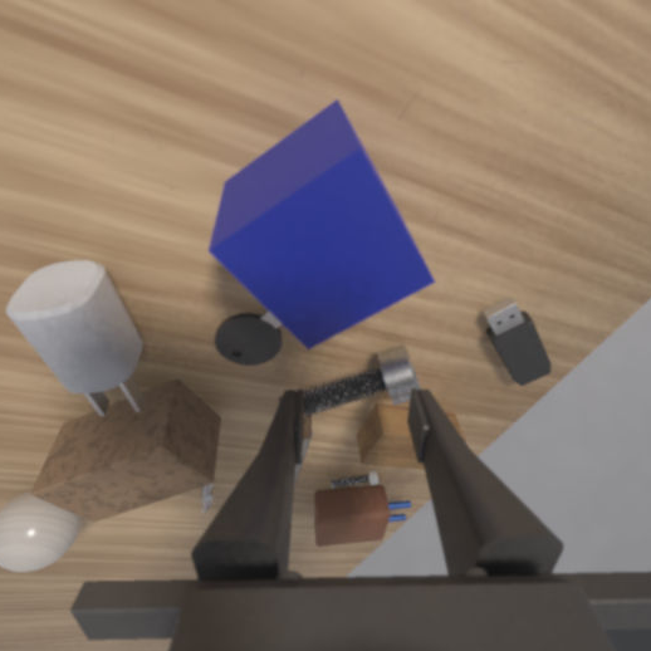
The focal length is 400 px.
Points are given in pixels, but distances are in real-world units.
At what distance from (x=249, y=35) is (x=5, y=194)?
80mm

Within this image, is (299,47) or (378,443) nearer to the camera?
(299,47)

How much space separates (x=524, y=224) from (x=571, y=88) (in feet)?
0.132

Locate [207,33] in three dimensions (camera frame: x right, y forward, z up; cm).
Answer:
(-2.7, 9.3, 6.7)

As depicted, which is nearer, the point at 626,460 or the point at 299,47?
the point at 299,47

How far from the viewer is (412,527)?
206.3 cm

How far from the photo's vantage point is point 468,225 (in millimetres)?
132

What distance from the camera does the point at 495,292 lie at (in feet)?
0.500

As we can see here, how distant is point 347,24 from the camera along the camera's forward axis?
94 millimetres

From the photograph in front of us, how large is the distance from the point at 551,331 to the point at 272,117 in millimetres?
141

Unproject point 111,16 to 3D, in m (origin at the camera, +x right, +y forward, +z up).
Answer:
(-0.047, 0.090, 0.068)

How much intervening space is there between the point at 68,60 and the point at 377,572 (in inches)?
115.53

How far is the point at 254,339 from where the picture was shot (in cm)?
15.3

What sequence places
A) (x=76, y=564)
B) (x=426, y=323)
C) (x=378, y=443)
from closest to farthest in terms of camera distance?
(x=426, y=323), (x=378, y=443), (x=76, y=564)

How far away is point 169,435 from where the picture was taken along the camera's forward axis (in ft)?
0.487

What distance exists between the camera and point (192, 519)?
0.255 meters

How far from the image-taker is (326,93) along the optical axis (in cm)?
10.3
